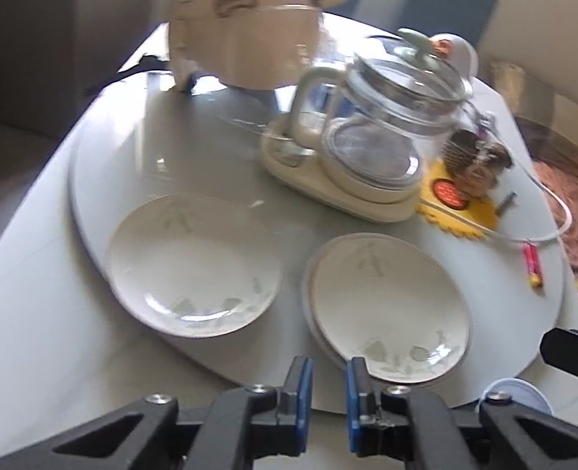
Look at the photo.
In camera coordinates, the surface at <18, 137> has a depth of 1.662 metres.
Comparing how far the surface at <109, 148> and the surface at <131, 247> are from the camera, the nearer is the surface at <131, 247>.
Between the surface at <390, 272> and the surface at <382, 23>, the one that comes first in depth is the surface at <390, 272>.
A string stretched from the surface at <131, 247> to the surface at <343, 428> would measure 0.297 metres.
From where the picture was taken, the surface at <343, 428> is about 0.438 metres away.
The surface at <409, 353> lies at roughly 0.479 metres from the camera.
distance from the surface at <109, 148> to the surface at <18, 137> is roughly 1.416 metres
